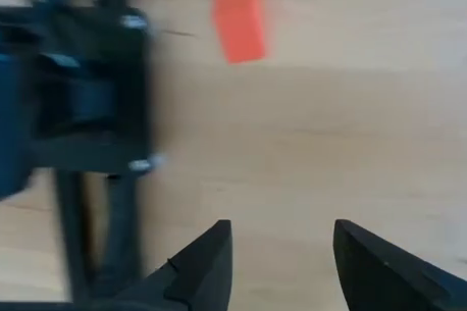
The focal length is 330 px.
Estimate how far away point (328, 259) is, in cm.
28.7
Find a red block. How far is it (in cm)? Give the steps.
Pixel: (239, 24)
Opposite edges: (215, 27), (265, 27)
Size in the image = 265 - 215 = 50 px
Actual size ≈ 3.7 cm
Distance from the camera = focal length · actual size / size in the image = 330 · 3.7 / 50 = 24.4 cm
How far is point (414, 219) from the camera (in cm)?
26.2
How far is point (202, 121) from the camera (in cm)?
27.0
